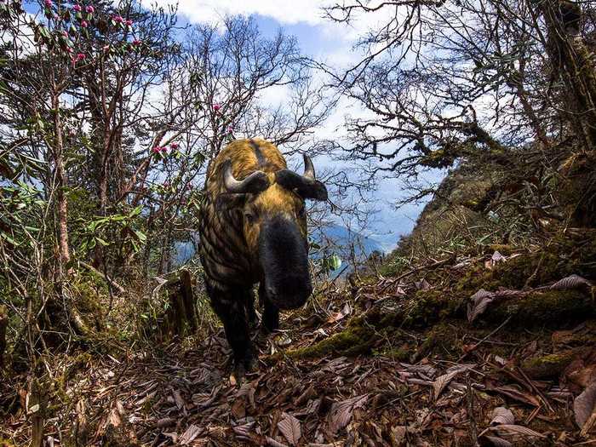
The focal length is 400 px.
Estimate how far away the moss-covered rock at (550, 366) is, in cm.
193.4
